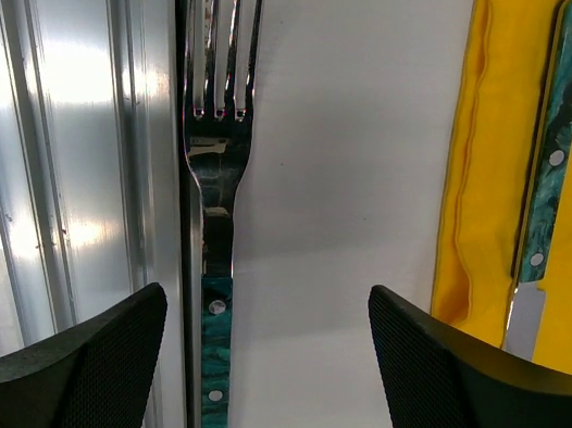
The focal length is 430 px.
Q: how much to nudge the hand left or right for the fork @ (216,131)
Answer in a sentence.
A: The off-center distance of the fork @ (216,131) from the gripper centerline is 16 mm to the left.
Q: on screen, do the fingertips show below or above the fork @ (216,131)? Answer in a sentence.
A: In the image, the fingertips are below the fork @ (216,131).
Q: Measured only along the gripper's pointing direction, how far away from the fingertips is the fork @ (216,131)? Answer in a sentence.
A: In the pointing direction, the distance still to close between the jaws and the fork @ (216,131) is 39 mm.
